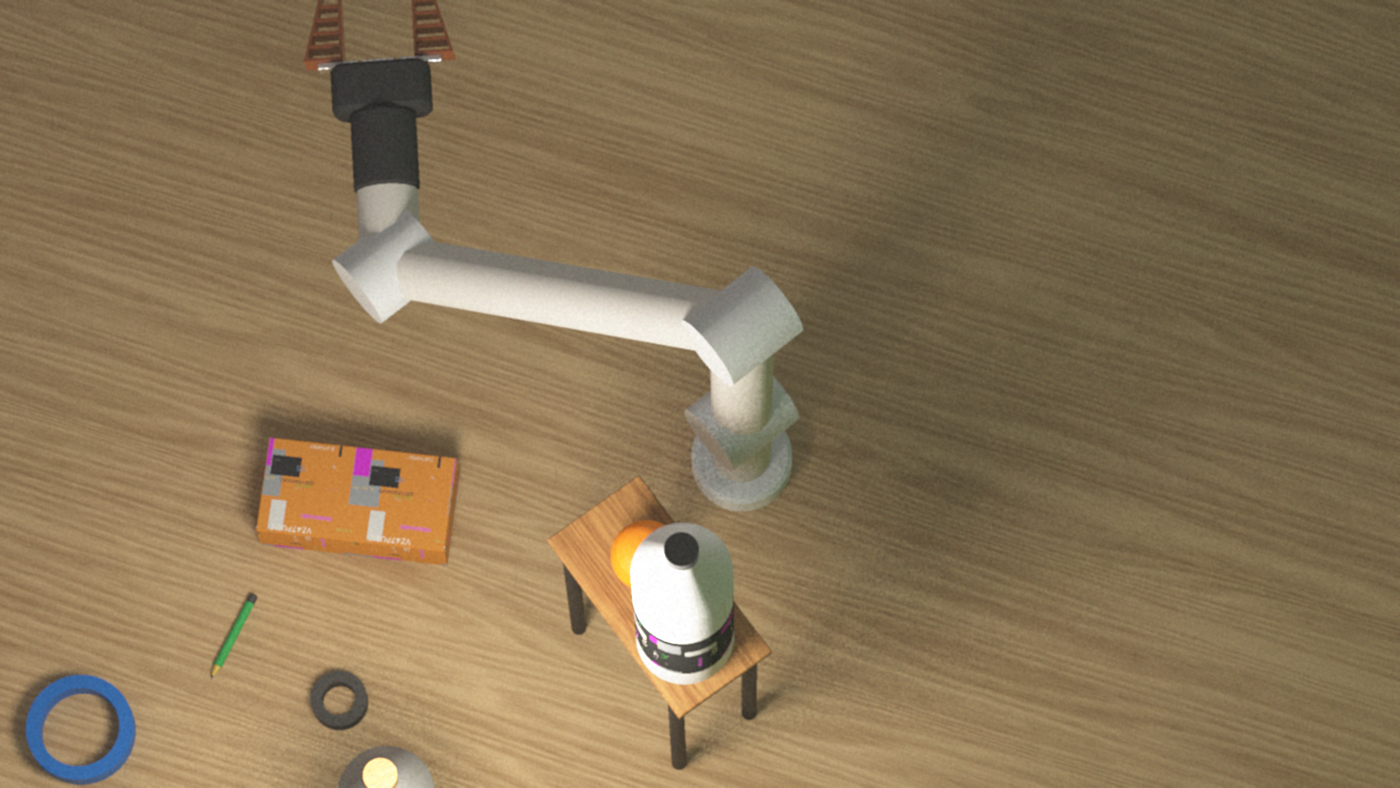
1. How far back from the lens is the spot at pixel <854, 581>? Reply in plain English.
Measured from the camera, the spot at pixel <854, 581> is 4.99 metres away.
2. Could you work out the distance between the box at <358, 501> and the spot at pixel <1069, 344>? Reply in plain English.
The 3D distance between the box at <358, 501> and the spot at pixel <1069, 344> comes to 0.71 metres.
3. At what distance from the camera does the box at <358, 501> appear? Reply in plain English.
The photo places the box at <358, 501> at a depth of 4.96 metres.
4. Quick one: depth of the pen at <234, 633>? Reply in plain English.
The pen at <234, 633> has a depth from the camera of 4.97 metres.
